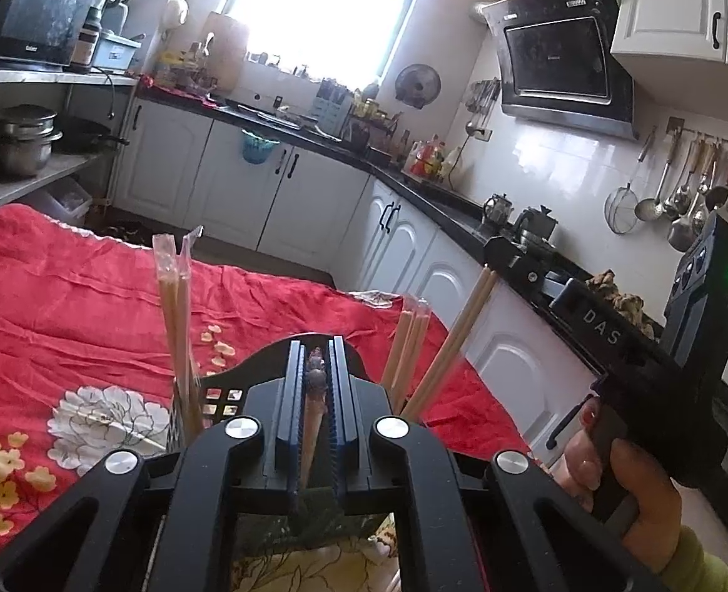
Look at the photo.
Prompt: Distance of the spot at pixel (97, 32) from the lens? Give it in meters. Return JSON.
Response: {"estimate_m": 0.83}

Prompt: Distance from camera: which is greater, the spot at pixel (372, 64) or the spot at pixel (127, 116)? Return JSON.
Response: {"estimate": "spot at pixel (372, 64)"}

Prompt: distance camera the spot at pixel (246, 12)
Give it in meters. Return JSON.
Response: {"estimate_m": 1.84}

